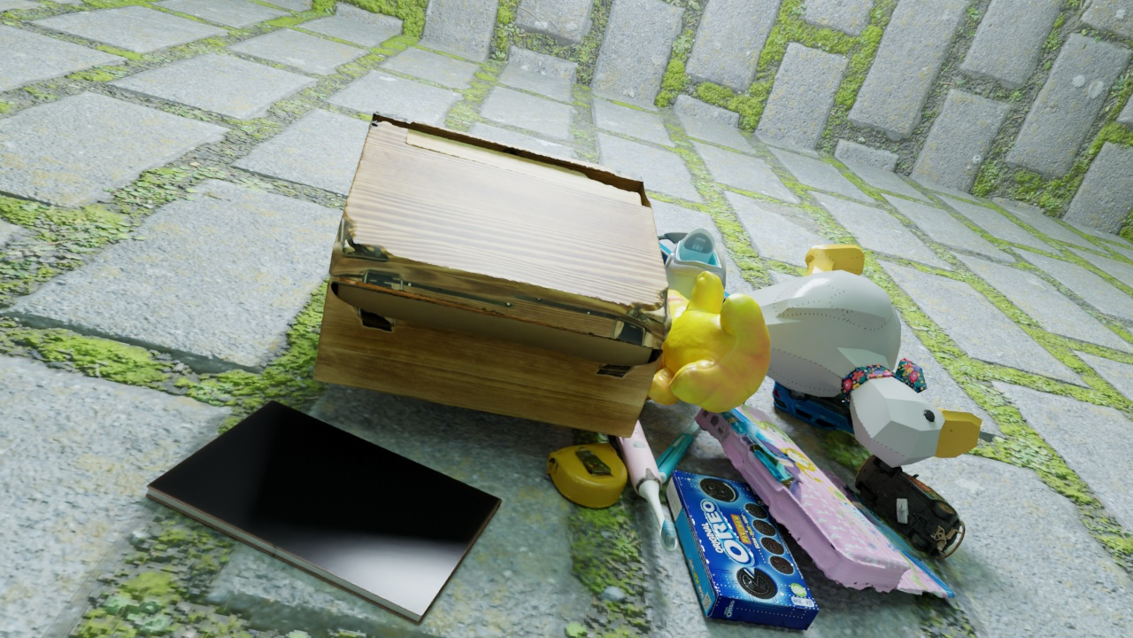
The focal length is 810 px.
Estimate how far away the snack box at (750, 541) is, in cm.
65.3
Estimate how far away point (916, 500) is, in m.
0.74
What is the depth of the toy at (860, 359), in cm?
82.8
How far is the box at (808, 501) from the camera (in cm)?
73.0
